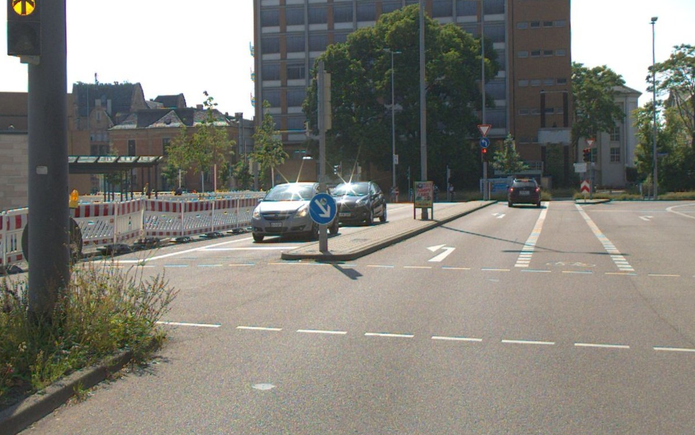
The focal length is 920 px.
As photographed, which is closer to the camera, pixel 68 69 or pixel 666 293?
pixel 68 69

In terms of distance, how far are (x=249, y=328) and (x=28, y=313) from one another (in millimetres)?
2639

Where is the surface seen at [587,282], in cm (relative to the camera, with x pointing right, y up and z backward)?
(364, -93, -1417)

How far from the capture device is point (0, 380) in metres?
6.01

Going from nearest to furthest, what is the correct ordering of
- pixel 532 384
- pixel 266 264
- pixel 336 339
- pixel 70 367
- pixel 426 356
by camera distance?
pixel 70 367 < pixel 532 384 < pixel 426 356 < pixel 336 339 < pixel 266 264

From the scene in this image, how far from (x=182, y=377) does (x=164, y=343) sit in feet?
4.35

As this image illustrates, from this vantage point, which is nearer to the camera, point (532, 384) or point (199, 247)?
point (532, 384)

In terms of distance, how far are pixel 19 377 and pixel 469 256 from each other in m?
13.1

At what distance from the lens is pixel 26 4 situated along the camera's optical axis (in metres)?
7.41

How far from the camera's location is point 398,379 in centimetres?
732

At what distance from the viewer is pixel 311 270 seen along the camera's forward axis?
15864mm

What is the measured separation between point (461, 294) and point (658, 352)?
14.4 feet

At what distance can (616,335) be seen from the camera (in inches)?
371

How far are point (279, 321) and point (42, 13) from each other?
4.20m

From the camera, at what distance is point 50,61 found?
25.3ft

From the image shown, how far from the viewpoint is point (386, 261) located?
57.4 feet

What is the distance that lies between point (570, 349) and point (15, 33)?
18.2 feet

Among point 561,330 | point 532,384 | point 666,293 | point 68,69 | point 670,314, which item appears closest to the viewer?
point 532,384

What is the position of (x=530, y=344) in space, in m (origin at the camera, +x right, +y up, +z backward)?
(1.73, -1.14, -8.84)

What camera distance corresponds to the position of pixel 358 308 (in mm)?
11241

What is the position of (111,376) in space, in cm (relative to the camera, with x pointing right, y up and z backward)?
(-182, -116, -711)

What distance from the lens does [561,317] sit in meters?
10.6

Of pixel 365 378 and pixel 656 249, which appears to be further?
pixel 656 249
